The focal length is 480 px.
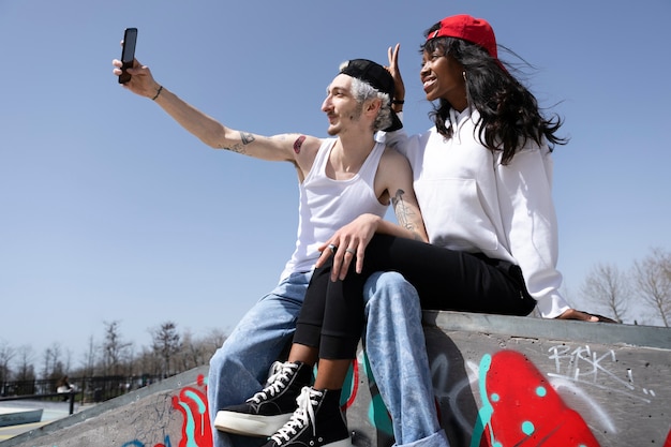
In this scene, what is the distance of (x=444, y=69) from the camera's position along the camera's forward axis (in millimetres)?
2756

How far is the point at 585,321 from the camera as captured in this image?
178 centimetres

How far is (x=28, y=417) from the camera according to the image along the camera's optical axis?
1317 centimetres

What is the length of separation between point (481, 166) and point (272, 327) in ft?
4.18

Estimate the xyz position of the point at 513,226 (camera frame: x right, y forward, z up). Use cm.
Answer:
(83, 221, -1)

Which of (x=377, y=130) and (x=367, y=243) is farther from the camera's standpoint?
(x=377, y=130)

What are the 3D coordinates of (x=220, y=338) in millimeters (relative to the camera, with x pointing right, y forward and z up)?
(-12560, 51875, -12501)

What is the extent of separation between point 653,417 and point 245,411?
142cm

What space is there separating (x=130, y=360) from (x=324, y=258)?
54.7 meters

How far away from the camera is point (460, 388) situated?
1.85m

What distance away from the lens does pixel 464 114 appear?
8.57 feet

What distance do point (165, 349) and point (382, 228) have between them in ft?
162

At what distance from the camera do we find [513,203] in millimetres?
2252

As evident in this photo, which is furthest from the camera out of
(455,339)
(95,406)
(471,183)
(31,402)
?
(31,402)

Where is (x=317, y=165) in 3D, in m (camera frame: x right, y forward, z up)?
(-0.11, 2.88, 0.35)

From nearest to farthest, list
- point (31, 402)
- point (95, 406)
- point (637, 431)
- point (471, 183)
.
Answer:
point (637, 431) < point (471, 183) < point (95, 406) < point (31, 402)

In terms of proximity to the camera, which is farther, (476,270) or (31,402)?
(31,402)

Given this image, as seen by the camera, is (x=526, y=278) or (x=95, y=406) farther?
(x=95, y=406)

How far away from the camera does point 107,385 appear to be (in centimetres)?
2903

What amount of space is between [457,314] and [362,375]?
1.55 feet

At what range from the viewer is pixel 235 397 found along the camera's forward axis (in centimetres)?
212

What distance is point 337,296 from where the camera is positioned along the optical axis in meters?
1.87

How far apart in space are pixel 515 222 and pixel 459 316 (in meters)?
0.57
